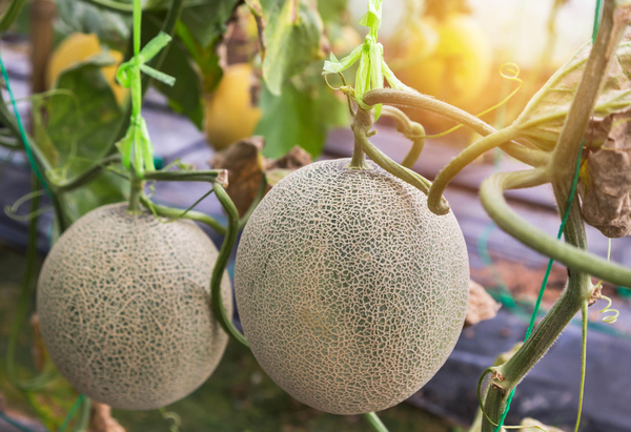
Question: Estimate the distance from the camera to the thick vine stem at (x=454, y=116). Use centimetres. Reply in plain English.
Answer: The camera's distance to the thick vine stem at (x=454, y=116) comes out to 44.4 cm.

Question: Teleop here, how wide is the green unripe melon at (x=350, y=287) so I can set the jaws? Use centimetres. Reply in plain English.
Answer: The width across the green unripe melon at (x=350, y=287) works out to 14.3 cm.

Question: What's the distance from my viewpoint to the green leaf at (x=81, y=131)? Use centimetres. Reply in plain English.
Answer: The z-distance from the camera to the green leaf at (x=81, y=131) is 78.7 cm.

Question: Jaw opening for the blurred yellow fruit in background at (x=444, y=58)? Use centimetres. Reply in plain English.
Answer: The width of the blurred yellow fruit in background at (x=444, y=58) is 11.1 cm.

Question: Camera-to-dried brown leaf at (x=480, y=305) range? Use centimetres. Reply in plain English.
Answer: The photo places the dried brown leaf at (x=480, y=305) at a depth of 56.2 cm.

